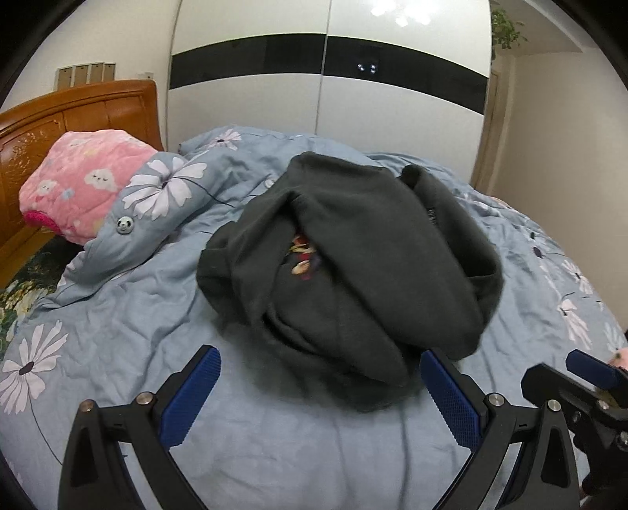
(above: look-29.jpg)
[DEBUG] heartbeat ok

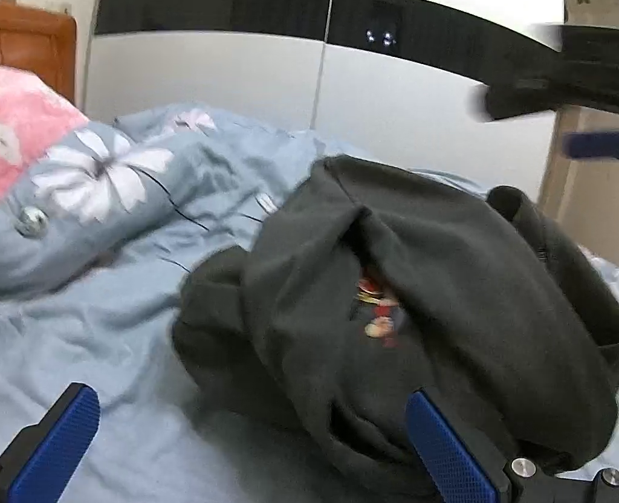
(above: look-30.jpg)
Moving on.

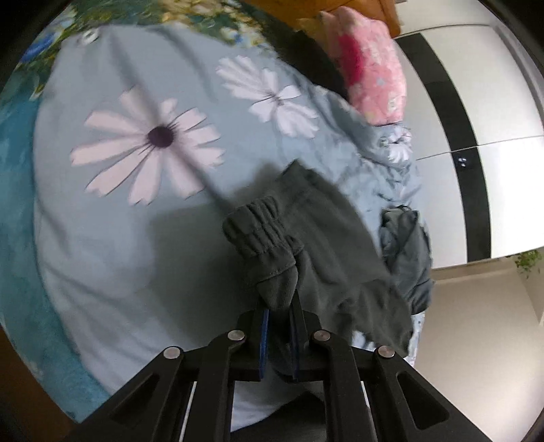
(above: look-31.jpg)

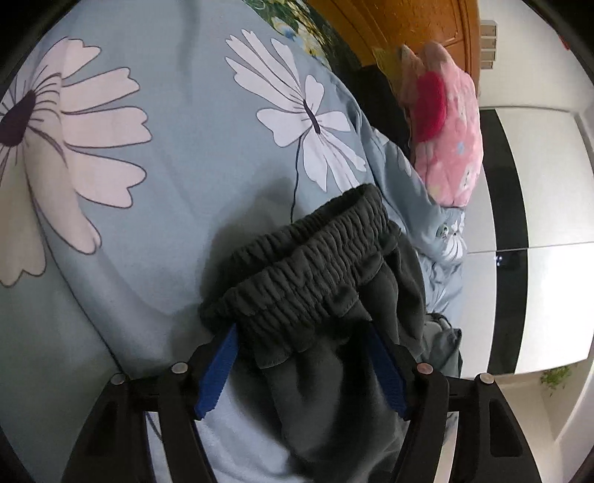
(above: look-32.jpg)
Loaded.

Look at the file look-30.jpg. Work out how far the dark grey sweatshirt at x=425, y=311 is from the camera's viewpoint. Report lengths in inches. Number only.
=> 7.6
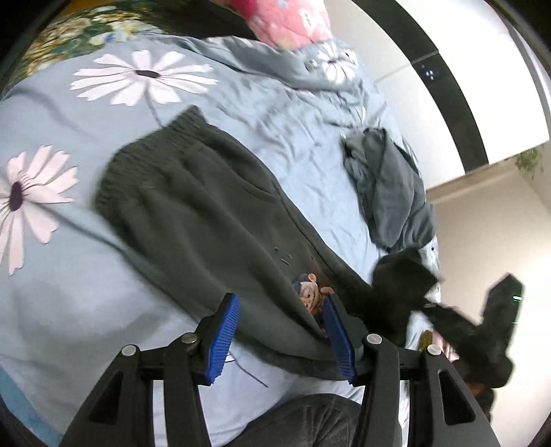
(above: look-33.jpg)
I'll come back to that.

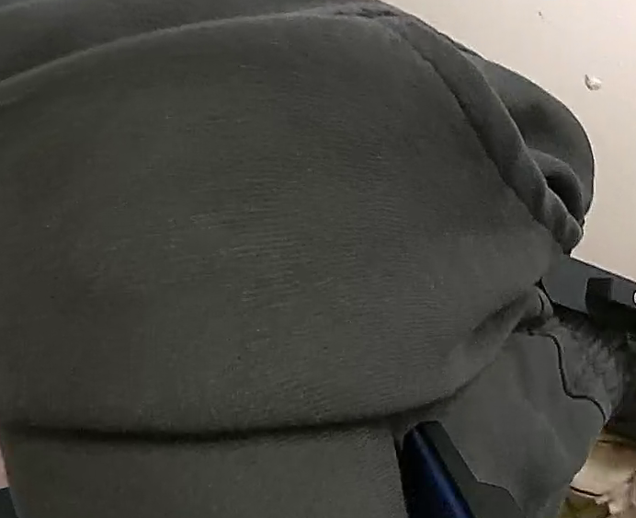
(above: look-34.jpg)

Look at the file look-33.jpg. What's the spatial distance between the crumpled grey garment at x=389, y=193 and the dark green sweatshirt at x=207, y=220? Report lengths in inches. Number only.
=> 16.6
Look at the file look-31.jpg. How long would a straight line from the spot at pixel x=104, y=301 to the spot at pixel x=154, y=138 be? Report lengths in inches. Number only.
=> 5.9
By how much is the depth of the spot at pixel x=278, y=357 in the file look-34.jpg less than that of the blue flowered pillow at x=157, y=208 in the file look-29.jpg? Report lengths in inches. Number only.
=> 9.1
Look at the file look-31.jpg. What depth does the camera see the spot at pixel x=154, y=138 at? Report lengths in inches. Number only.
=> 6.3
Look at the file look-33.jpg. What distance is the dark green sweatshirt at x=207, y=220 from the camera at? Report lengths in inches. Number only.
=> 6.9
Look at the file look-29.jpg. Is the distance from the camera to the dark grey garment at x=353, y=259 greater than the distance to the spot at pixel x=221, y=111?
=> No.
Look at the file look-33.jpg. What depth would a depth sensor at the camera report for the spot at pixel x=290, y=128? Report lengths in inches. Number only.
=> 13.4
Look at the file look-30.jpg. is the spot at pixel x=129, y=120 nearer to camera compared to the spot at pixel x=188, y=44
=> Yes.
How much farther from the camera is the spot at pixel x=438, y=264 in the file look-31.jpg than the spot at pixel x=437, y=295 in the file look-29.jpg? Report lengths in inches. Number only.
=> 54.6
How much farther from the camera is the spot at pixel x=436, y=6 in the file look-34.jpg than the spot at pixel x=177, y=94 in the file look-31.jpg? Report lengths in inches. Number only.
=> 47.9
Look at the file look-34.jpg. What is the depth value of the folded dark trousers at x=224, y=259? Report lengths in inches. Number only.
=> 3.3
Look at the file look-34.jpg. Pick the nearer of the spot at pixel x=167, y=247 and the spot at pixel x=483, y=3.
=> spot at pixel x=167, y=247
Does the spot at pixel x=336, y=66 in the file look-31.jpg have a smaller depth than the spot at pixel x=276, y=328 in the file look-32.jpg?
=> No.
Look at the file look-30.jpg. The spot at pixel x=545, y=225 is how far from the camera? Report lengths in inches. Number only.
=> 9.4
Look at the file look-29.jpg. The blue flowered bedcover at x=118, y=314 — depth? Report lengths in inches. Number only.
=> 8.4
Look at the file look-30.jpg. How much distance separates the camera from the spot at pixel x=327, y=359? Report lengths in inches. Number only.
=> 6.6
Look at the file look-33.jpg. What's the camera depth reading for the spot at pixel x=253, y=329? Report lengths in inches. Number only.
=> 7.6
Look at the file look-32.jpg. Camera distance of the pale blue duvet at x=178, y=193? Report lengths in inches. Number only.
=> 3.9
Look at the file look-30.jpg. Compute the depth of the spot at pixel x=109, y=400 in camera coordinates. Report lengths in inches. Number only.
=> 8.7
